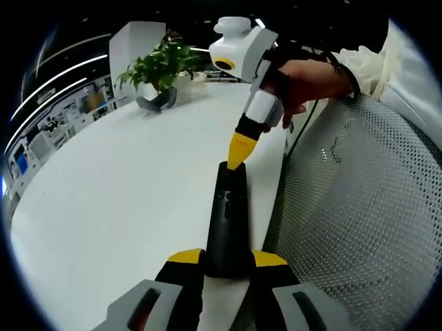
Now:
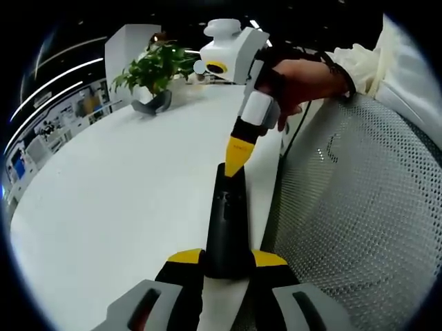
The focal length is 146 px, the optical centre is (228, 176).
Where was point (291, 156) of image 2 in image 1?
[295, 155]
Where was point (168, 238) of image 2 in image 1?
[171, 233]
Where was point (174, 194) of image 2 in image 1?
[178, 190]
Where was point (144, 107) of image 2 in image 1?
[149, 104]
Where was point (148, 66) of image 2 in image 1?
[154, 63]
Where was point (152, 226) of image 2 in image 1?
[155, 221]
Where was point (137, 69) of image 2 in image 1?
[142, 66]
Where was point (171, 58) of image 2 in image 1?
[177, 56]
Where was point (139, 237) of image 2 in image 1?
[141, 232]
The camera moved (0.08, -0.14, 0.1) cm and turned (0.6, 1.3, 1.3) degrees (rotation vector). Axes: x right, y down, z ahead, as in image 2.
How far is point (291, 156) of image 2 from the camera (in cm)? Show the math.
Same point in image 1: (295, 155)
Lens distortion: too large to triangulate
Depth ≈ 20.9 cm
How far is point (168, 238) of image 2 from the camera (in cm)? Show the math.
Same point in image 1: (171, 233)
Lens distortion: too large to triangulate
Depth ≈ 13.4 cm
